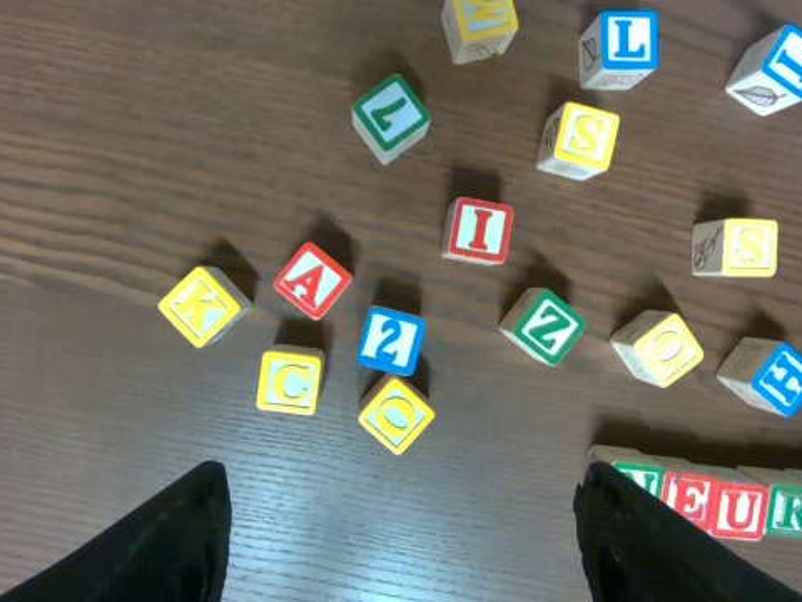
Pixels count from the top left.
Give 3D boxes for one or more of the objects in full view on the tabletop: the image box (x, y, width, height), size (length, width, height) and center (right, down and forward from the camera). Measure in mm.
1. blue letter block: [580, 10, 80, 80]; [35, 34, 31]; [115, -133, 294] mm
2. yellow letter block: [538, 102, 82, 79]; [33, 32, 30]; [93, -84, 294] mm
3. green letter block: [500, 288, 86, 78]; [34, 32, 31]; [74, 13, 296] mm
4. yellow letter block: [612, 311, 91, 77]; [34, 33, 31]; [139, 25, 301] mm
5. yellow letter block: [692, 219, 87, 59]; [33, 29, 30]; [184, -29, 302] mm

